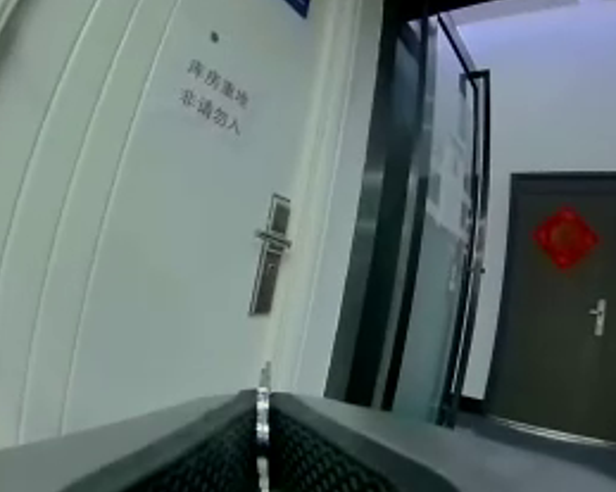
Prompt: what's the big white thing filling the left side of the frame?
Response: A white door

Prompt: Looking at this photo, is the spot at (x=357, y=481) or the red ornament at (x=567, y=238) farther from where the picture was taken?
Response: red ornament at (x=567, y=238)

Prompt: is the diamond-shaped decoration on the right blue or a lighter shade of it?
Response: Neither, it's red

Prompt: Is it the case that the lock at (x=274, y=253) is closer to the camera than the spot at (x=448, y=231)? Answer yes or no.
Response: yes

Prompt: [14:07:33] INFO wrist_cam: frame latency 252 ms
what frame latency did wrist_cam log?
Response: 252 ms

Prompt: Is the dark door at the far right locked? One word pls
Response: Unknown

